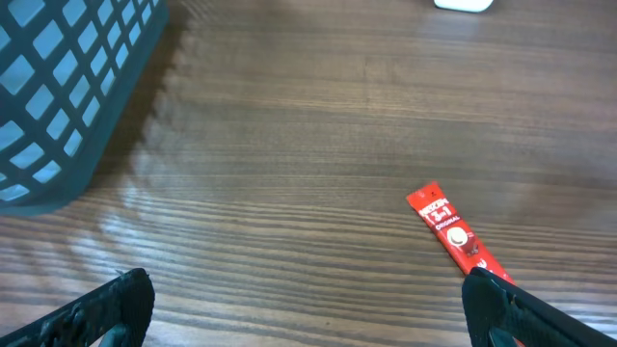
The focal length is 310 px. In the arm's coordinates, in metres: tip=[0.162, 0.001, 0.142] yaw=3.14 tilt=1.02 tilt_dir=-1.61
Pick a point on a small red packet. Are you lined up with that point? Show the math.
Small red packet: at (468, 251)
Going straight down, the gripper lands at: (293, 334)
Gap right in the image ≈ 0.144 m
Gap up in the image ≈ 0.063 m
Image right, in the arm's axes = (cos(yaw), sin(yaw)) = (cos(3.14), sin(3.14)) = (-1.000, 0.002)
Image up, in the arm's axes = (-sin(yaw), cos(yaw)) = (-0.002, -1.000)
Move = gap right · image right + gap up · image up = 0.144 · (-1.000, 0.002) + 0.063 · (-0.002, -1.000) = (-0.144, -0.063) m
New position = tip + move = (0.162, 0.001) + (-0.144, -0.063) = (0.018, -0.062) m
Distance to move = √((-0.144)² + (-0.063)²) = 0.157 m
Lined up (within 0.02 m)? 0.157 ≥ 0.02, so no
